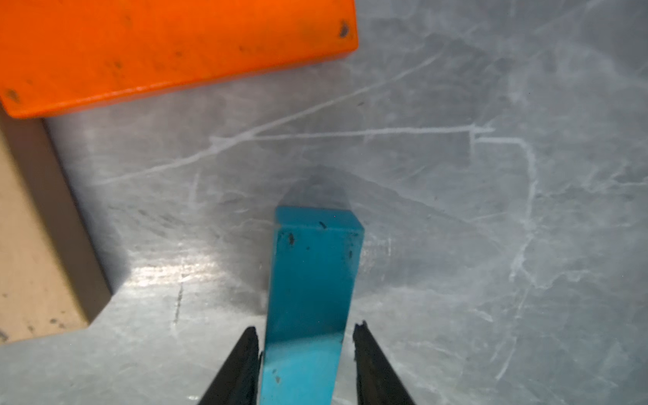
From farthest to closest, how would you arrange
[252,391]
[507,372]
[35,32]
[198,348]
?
[507,372] → [198,348] → [252,391] → [35,32]

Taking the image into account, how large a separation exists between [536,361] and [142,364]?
19.5cm

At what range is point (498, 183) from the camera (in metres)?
0.11

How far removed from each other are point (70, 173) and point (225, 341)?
0.267ft

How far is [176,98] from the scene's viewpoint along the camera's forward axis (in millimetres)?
77

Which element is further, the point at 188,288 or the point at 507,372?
the point at 507,372

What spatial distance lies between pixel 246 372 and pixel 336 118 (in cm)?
7.9

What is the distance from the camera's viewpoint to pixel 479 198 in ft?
0.35

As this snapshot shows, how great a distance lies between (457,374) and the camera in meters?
0.14

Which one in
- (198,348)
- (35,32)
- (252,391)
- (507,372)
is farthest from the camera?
(507,372)

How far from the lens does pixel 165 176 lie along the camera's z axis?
0.274 feet

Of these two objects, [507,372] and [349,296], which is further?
[507,372]

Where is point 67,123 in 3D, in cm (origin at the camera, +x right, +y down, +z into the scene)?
(-7.8, -2.3, 7.3)

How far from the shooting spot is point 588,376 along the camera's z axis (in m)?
0.16

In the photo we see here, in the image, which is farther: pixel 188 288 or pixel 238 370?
pixel 188 288

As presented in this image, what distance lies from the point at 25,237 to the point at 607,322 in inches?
9.83

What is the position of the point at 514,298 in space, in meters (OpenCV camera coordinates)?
(0.089, 0.042, 0.130)

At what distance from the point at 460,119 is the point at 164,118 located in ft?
0.33

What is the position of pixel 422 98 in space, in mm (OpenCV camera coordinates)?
(34, -33, 91)

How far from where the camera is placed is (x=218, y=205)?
0.09m

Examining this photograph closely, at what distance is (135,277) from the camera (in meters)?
0.09

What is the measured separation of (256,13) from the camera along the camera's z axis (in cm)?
6.3
